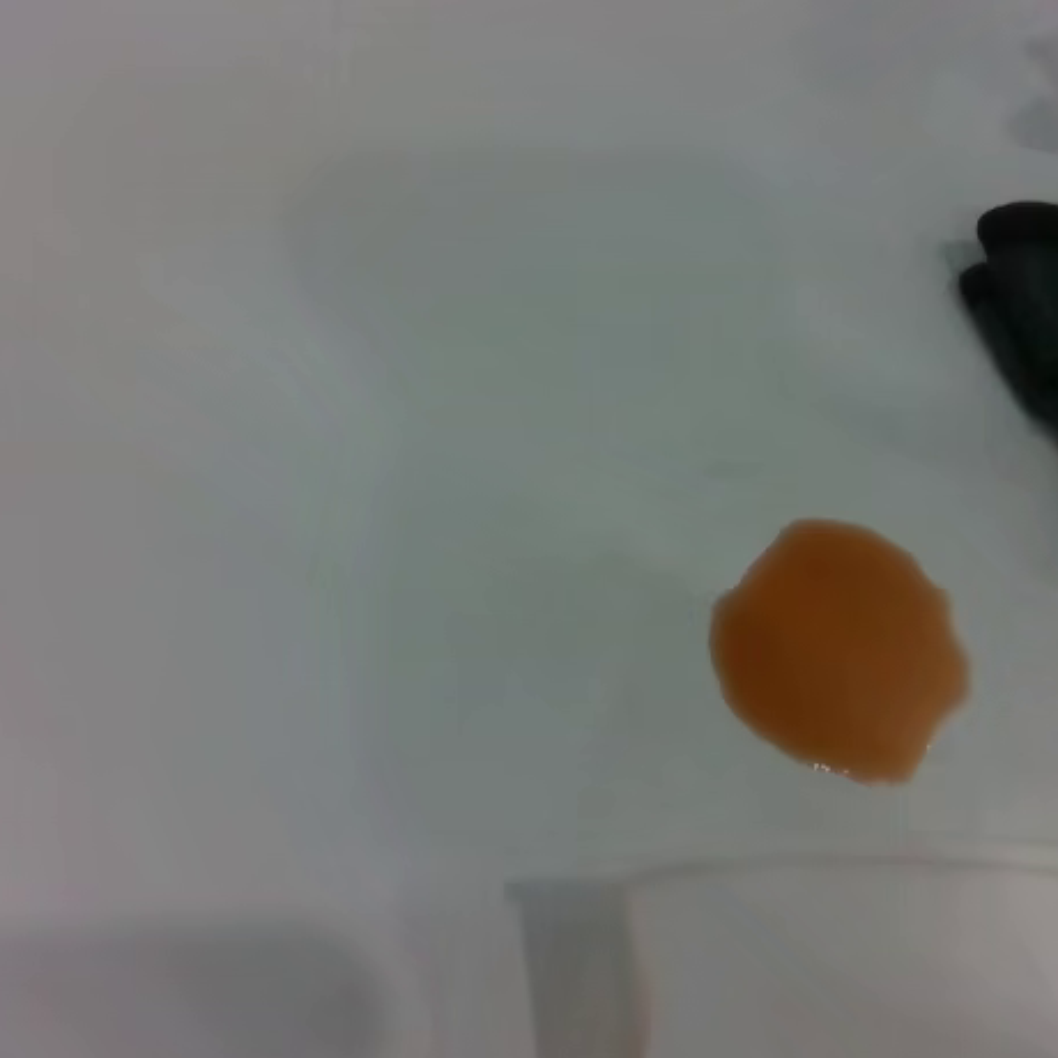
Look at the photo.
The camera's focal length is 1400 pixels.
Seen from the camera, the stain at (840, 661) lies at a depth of 26.1 cm.
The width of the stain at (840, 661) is 4.5 cm.
